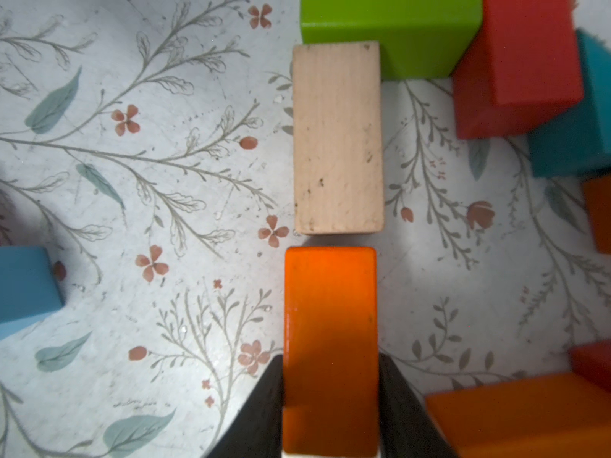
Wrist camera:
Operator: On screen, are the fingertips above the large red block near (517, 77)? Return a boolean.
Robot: false
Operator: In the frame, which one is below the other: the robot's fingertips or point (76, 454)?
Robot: point (76, 454)
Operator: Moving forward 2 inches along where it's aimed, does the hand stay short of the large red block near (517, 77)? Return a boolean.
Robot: false
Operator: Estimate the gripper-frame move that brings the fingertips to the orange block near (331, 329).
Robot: 0.1 inches to the left / 0.9 inches up / 0.1 inches back
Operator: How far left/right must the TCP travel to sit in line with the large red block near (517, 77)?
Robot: 2.3 inches to the right
